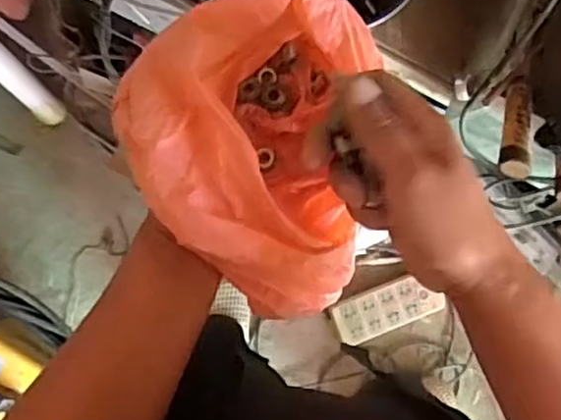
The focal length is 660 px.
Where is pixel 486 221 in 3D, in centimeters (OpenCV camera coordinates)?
(10.0, 0.5, 32.4)

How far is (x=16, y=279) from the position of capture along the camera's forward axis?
1.22 meters

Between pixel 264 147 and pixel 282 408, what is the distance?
311mm

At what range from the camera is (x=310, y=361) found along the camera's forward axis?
1.32m

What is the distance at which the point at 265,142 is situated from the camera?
405 millimetres

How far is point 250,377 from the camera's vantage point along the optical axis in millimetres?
626

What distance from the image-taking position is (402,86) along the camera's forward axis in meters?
0.35

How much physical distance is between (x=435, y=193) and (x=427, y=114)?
49mm

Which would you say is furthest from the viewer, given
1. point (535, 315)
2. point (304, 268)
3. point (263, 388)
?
point (263, 388)

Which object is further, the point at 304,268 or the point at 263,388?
the point at 263,388

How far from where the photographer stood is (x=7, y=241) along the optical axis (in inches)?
47.67

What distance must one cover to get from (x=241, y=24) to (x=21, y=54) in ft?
2.59

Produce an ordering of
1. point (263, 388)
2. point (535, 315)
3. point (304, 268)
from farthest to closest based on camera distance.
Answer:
point (263, 388) > point (304, 268) > point (535, 315)

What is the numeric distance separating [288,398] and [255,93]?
1.092ft

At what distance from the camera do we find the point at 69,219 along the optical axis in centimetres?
128.7

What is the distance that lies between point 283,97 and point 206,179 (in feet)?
0.24

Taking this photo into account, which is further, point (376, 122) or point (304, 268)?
point (304, 268)

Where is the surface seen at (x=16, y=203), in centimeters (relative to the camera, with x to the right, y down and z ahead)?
(-49.3, -1.2, 123.0)

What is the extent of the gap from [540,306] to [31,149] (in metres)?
1.10

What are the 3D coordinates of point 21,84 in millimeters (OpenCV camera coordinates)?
(-435, -210, 1100)

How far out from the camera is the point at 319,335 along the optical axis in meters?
1.32

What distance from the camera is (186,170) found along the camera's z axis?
36.4 centimetres
